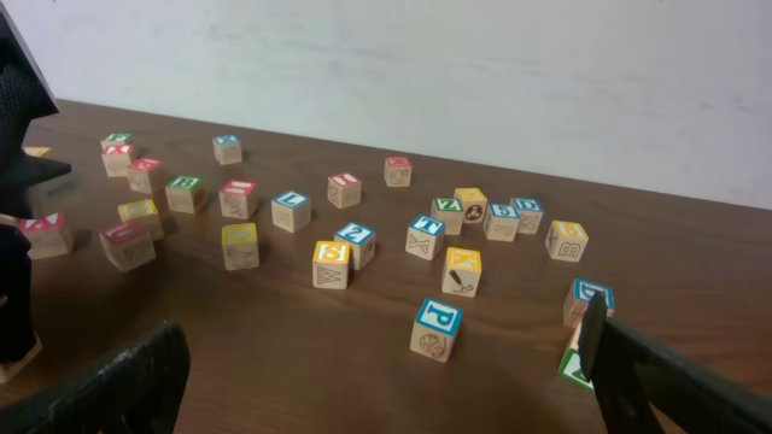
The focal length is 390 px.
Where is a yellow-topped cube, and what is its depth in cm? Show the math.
Pixel: (239, 234)
Edge pixels: (239, 224), (241, 268)
Span in the image = sqrt((241 - 239)**2 + (268 - 224)**2) = 44 px
Actual span ~ 4.0 cm
Distance = focal length * actual span / span in the image = 390 * 4.0 / 44 = 35.5 cm
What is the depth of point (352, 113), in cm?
61.0
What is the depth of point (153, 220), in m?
0.374
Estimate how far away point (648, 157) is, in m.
0.555
